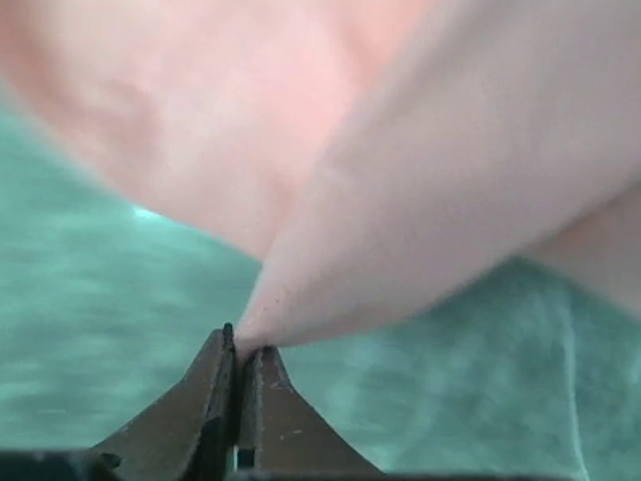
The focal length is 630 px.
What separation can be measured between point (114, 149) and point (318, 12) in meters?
0.079

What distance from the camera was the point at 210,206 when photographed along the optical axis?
205mm

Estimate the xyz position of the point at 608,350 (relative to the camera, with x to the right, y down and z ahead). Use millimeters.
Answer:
(88, 34, 198)

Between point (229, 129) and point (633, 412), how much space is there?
0.512 feet

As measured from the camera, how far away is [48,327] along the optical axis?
0.796ft

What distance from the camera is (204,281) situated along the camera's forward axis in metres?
0.219

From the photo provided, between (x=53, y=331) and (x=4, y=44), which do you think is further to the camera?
(x=53, y=331)

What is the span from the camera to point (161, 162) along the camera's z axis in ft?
0.666

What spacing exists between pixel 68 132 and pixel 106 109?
0.017 m

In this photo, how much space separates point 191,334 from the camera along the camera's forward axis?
22.9cm

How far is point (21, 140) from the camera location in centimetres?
21.4

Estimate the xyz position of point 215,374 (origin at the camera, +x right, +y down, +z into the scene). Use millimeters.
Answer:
(-19, 24, 110)

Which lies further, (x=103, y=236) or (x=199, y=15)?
(x=103, y=236)

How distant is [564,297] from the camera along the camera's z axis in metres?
0.194

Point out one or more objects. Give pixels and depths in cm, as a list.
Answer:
- cloth (403,93): 17.5 cm

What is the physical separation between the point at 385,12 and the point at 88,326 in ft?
0.516

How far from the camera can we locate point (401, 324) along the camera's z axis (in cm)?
20.9

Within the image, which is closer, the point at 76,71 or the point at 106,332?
the point at 76,71
